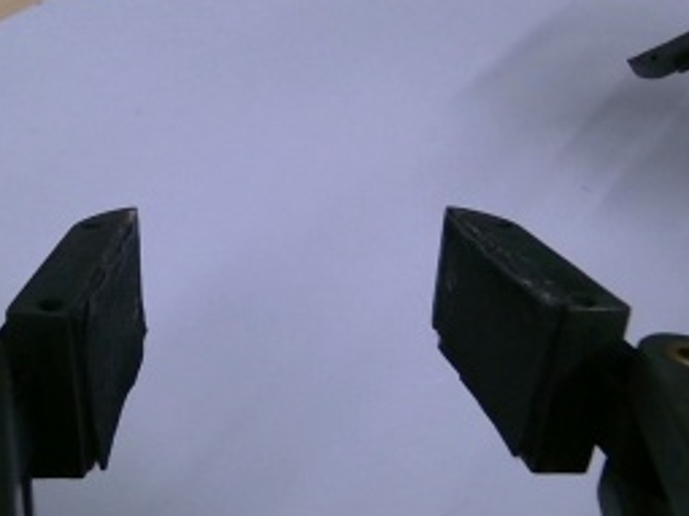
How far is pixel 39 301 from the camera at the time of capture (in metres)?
0.071

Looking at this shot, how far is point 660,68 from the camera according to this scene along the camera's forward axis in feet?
1.091

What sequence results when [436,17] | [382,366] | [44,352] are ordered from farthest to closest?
[436,17] → [382,366] → [44,352]

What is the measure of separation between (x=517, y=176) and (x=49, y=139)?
0.282 m

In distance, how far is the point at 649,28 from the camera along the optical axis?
49.2cm

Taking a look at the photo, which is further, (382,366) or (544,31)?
(544,31)

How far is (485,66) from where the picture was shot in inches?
16.97

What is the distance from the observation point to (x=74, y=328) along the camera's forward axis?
0.070m

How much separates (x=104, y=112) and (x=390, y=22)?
22.3 centimetres

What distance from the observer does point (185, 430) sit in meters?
0.251

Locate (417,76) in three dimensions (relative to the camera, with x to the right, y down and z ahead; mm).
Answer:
(48, -124, 412)

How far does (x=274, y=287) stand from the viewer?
298 mm

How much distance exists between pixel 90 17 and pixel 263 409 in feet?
1.022

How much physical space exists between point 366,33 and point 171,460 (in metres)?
0.325

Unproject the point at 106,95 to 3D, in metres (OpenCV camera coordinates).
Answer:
(-0.152, -0.104, 0.357)

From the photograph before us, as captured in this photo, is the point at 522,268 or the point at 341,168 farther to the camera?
the point at 341,168

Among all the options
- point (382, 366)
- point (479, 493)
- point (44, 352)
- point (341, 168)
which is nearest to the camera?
point (44, 352)

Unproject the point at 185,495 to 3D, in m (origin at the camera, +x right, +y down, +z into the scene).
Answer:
(-0.066, 0.099, 0.236)

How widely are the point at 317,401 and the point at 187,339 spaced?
0.068 m

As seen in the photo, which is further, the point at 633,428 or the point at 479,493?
the point at 479,493

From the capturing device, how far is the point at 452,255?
10.4 cm

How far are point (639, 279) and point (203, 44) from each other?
1.006 ft

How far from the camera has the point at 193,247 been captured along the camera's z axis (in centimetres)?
30.4
